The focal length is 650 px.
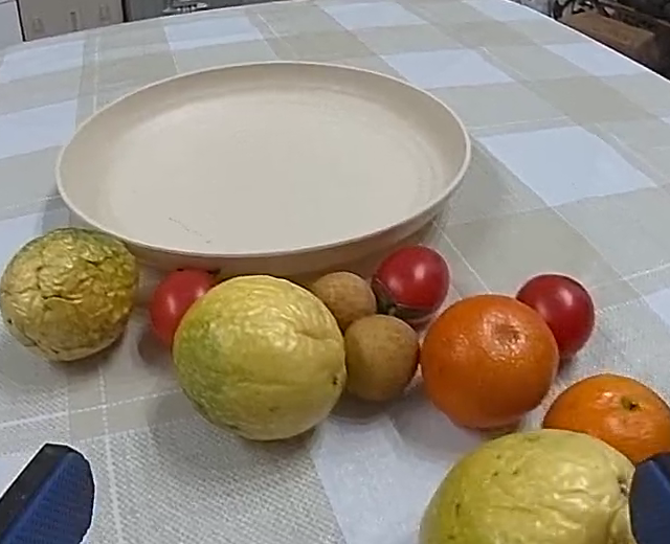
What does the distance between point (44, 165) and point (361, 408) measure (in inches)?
11.77

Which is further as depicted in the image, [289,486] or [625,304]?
[625,304]

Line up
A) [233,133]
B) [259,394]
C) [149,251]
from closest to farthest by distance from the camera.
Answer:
1. [259,394]
2. [149,251]
3. [233,133]

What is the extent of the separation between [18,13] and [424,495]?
2.648m

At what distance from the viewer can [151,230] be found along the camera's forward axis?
33.8 centimetres

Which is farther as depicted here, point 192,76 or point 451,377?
point 192,76

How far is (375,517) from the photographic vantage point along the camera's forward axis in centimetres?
20.9

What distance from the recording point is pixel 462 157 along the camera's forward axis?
0.356 metres

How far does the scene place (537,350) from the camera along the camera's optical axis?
0.720 feet

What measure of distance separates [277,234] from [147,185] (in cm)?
9.7

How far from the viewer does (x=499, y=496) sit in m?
0.146

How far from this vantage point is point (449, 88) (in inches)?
19.70

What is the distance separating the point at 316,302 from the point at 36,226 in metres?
0.216

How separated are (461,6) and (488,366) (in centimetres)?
63.5

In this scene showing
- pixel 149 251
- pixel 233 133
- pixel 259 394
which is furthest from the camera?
pixel 233 133

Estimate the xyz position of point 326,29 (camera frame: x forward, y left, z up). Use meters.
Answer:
(0.638, 0.011, 0.252)

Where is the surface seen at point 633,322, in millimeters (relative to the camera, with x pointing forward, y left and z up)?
(279, -140, -24)

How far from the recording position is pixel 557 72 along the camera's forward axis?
555mm

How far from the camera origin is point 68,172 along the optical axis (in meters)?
0.352

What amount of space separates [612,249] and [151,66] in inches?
17.23

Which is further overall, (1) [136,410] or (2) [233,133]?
(2) [233,133]

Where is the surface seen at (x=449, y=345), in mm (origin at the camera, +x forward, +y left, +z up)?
(225, -41, -26)

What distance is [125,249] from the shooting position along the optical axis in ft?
0.899
